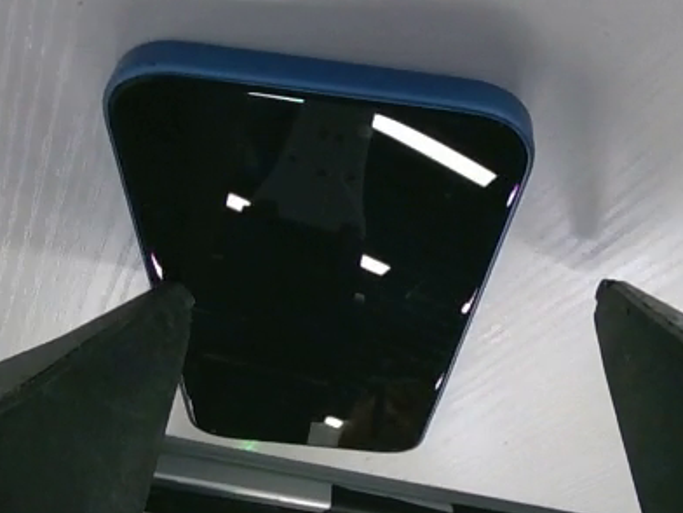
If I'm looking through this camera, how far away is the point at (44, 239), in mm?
154 mm
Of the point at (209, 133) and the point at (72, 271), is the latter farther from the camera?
yes
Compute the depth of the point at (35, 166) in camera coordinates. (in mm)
135 mm
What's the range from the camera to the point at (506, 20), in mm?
102 mm
